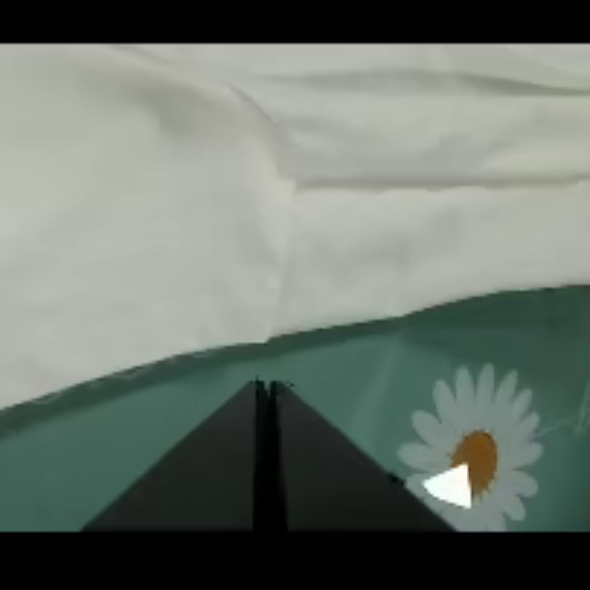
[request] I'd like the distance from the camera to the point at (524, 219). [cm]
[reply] 42.6 centimeters
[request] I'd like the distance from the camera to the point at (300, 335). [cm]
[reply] 34.2 centimeters
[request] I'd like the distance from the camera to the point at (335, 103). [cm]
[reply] 35.1 centimeters
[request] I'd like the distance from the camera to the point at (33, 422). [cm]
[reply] 27.2 centimeters
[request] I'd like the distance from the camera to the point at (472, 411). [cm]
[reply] 41.0 centimeters
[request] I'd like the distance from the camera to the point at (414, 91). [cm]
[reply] 38.3 centimeters
